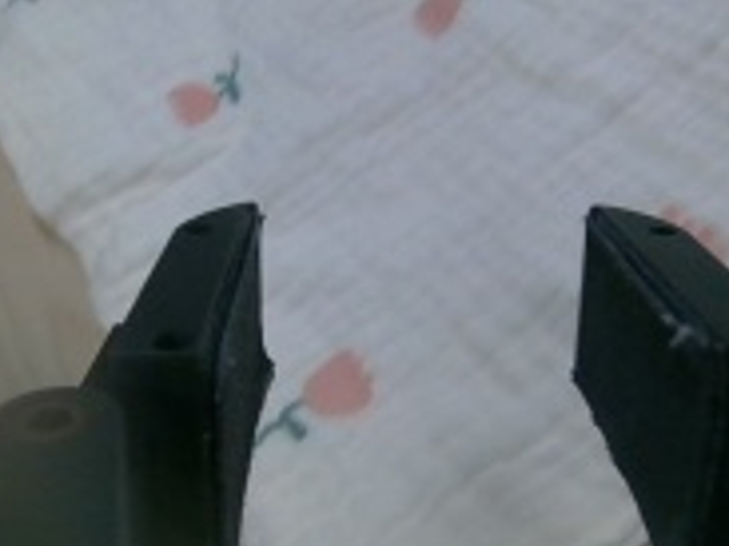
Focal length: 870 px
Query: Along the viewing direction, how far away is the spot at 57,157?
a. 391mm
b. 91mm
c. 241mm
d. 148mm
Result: c
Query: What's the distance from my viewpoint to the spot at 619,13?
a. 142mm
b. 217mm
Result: b
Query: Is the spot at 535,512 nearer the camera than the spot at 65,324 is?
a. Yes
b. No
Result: a
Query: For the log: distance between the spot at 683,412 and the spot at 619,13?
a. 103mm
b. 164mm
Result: b
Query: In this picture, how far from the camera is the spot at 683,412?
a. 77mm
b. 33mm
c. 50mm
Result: a
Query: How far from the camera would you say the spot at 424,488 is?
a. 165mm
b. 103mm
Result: a
